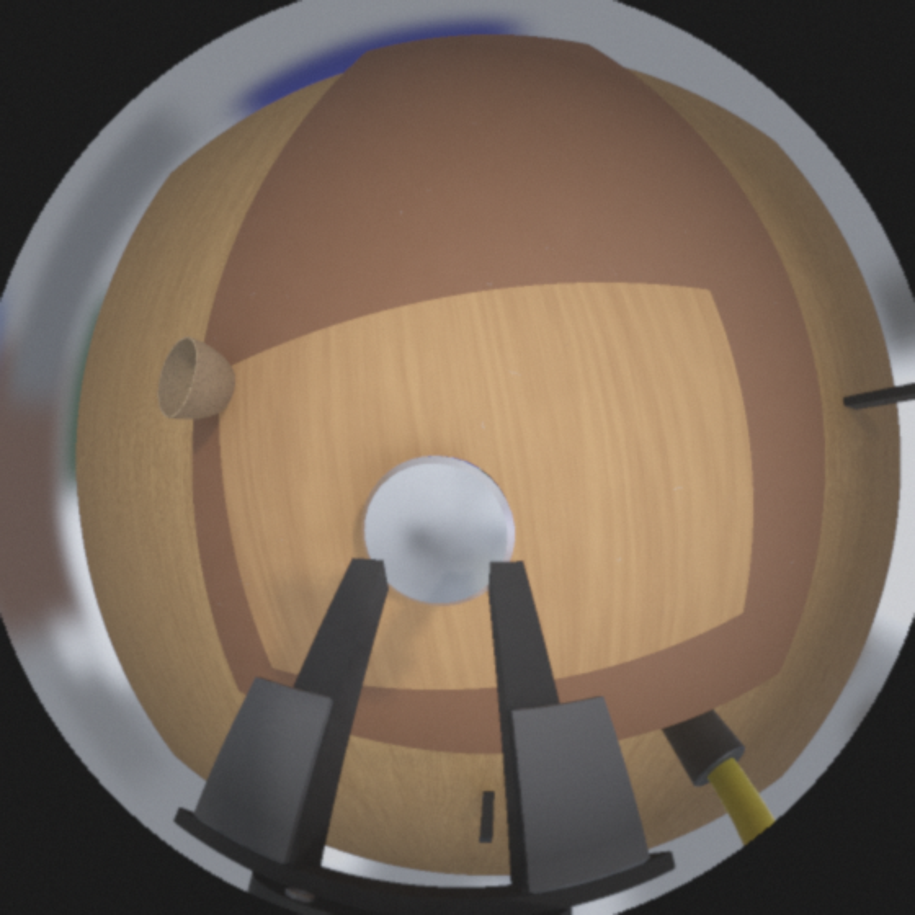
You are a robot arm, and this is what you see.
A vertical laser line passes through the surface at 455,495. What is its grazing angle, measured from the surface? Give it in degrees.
90
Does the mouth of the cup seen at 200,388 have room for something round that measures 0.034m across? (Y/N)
Y
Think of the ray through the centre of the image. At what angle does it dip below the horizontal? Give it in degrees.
84
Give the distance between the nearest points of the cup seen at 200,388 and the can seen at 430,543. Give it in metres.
0.160
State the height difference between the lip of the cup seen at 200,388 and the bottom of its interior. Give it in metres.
0.050
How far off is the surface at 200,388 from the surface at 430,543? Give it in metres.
0.203
